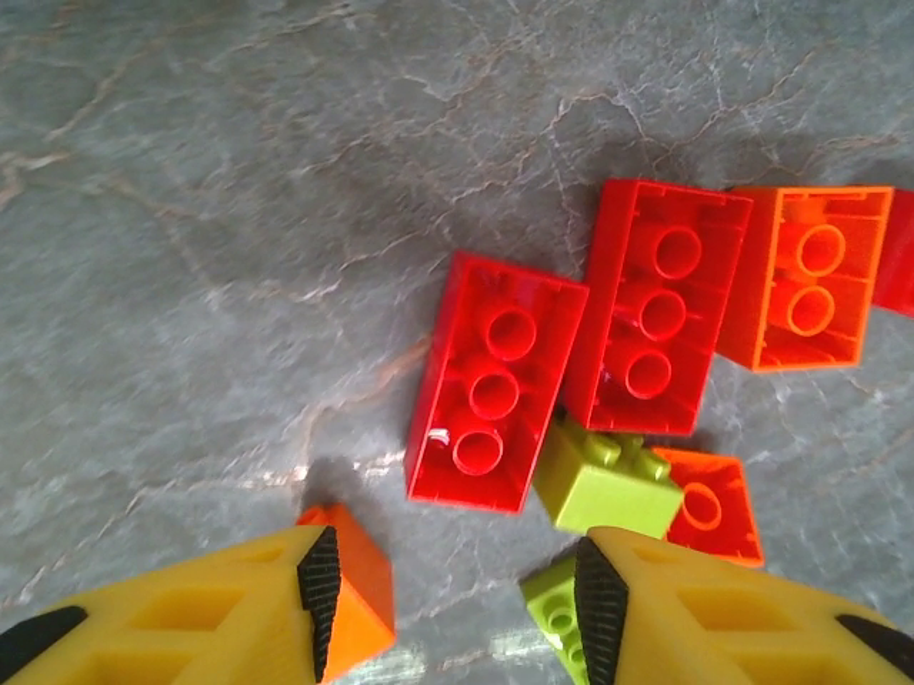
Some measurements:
To shove the small green brick at x=607, y=478 toward the middle of the image, which side of it do you press on, left or right?
Answer:
Right.
Scanning the photo from top to bottom, which of the small green brick at x=607, y=478 or the orange brick at x=804, y=277 would you reach last?
Answer:
The small green brick.
If the image were rotated 180 degrees in its own plane, which side of the orange brick at x=804, y=277 would the small green brick at x=607, y=478 be on, left or right?
Answer:
Right.
Cropping slivers off the image's lower edge, which object is lost sooner, the orange brick at x=804, y=277 or the small green brick at x=607, y=478?
Answer:
The small green brick.
